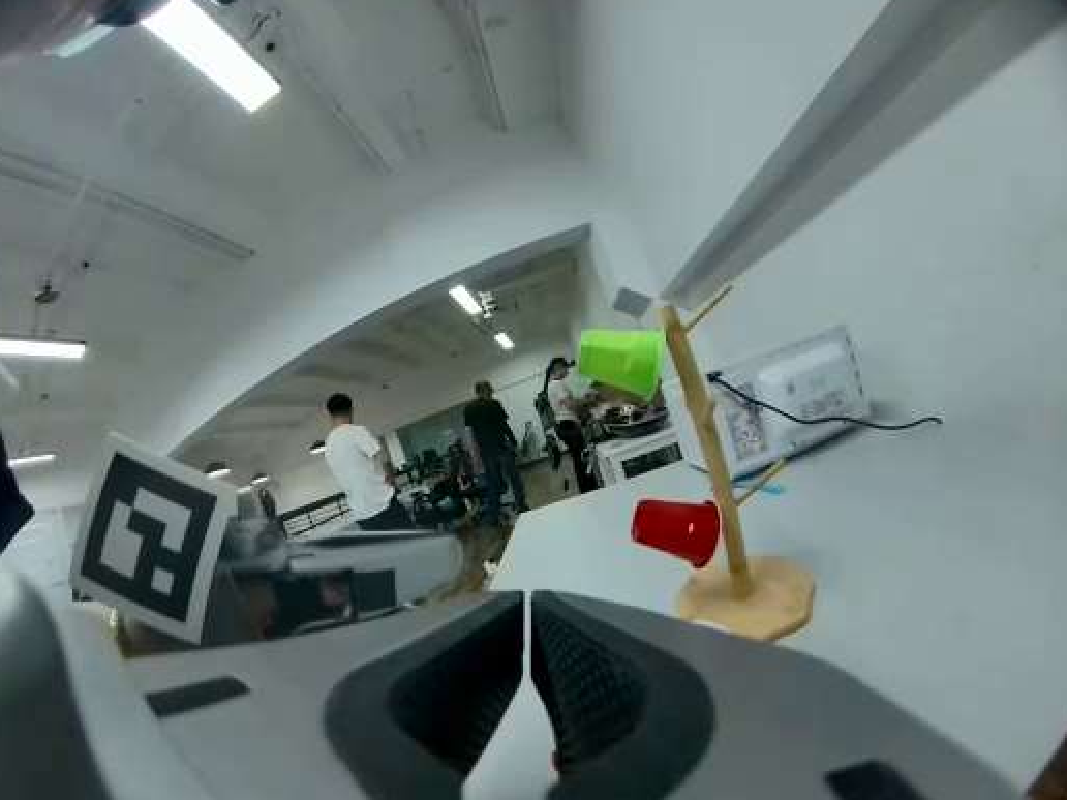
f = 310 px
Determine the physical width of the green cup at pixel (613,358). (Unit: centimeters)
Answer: approx. 5.3 cm
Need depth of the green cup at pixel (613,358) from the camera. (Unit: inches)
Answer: approx. 11.0 in
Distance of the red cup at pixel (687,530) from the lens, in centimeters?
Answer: approx. 27.7 cm
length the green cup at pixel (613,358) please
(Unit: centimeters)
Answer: approx. 7.7 cm
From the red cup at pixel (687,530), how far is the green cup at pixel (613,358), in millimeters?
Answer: approx. 182 mm
